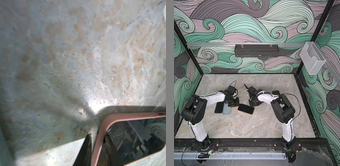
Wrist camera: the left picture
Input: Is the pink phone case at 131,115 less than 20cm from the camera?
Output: Yes.
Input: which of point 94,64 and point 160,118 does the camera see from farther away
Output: Point 160,118.
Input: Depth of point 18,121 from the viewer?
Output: 7.6cm.
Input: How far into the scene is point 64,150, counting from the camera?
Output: 9.6cm.
